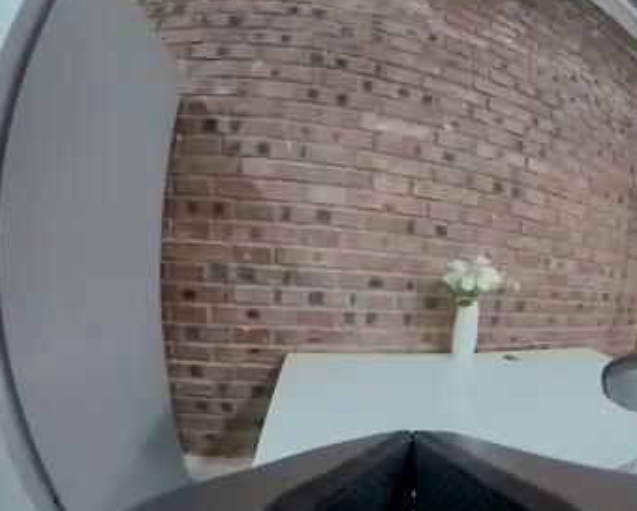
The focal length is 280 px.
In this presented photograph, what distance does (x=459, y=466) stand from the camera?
0.062m

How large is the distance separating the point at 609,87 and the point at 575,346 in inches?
52.01

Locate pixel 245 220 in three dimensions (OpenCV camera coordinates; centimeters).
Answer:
(-20.8, -9.8, 84.2)

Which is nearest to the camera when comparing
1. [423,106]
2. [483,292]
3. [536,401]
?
[536,401]

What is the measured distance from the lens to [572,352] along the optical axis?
0.786 metres

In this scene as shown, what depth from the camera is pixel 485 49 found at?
81.9cm

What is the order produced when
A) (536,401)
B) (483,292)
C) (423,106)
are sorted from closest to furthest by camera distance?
(536,401), (483,292), (423,106)

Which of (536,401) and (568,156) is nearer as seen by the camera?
(536,401)

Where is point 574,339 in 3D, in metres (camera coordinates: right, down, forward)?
(1.082, 0.347, 0.855)

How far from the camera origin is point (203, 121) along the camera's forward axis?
2.739 feet

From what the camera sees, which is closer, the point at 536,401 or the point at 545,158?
the point at 536,401

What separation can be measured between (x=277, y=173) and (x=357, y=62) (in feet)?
1.405

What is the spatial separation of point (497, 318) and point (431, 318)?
26.7 cm

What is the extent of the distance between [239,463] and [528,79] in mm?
1774

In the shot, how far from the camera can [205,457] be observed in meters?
0.867

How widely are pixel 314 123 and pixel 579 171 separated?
3.457 ft

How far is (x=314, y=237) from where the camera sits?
842 millimetres

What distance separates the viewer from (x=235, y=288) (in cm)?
84.9

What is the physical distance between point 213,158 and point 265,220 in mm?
237

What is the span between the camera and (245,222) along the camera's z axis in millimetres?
842

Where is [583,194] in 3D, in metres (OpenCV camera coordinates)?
(1.059, -0.304, 0.838)

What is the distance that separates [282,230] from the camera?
84.3 cm
